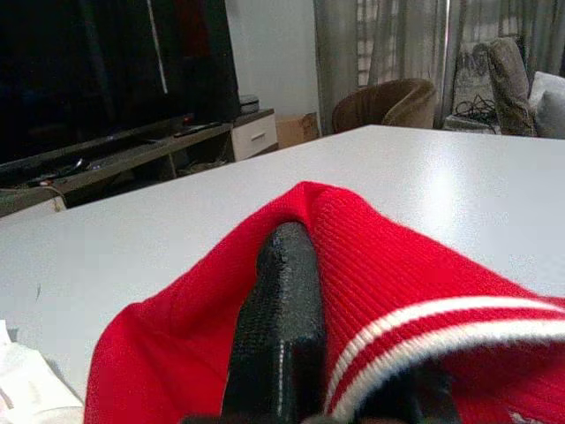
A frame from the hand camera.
Question: From where this photo was taken, how far away is point column 255, row 297? Answer in a sentence.
Answer: That's 6.7 cm.

Question: What depth would a depth sensor at the camera report for point column 467, row 242? Tell me briefly.
Answer: About 33.2 cm.

Question: Estimate the distance between the camera and point column 31, row 315. Tell me briefly.
Answer: 31.3 cm from the camera.

